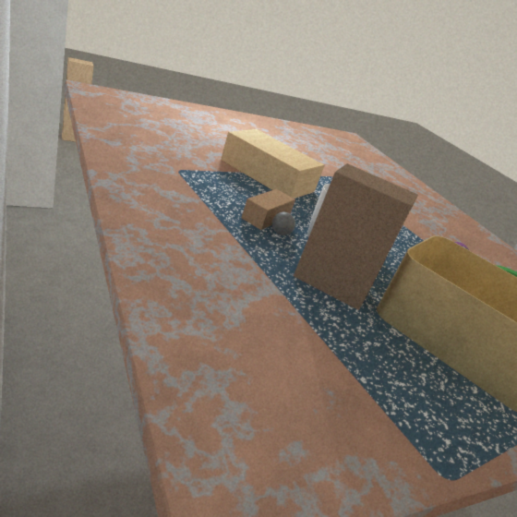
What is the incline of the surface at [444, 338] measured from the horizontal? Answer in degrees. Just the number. 90
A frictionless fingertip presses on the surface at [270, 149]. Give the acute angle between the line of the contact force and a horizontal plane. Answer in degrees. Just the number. 89
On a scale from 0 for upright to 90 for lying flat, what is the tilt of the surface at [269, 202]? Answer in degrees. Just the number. 90
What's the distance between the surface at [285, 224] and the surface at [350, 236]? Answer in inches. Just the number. 6.4
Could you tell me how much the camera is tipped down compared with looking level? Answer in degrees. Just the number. 30
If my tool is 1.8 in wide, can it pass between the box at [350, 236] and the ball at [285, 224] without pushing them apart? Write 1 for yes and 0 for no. 1
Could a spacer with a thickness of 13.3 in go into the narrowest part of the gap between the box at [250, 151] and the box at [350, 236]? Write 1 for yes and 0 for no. 0
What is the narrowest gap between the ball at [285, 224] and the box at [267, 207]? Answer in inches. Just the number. 0.2
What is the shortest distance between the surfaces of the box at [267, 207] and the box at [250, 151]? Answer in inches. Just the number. 2.8
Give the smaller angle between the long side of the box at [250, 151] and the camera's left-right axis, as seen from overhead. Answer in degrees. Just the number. 38
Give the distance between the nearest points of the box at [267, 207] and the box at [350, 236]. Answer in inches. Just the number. 4.0
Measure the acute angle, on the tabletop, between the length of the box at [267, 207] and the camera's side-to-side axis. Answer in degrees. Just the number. 55
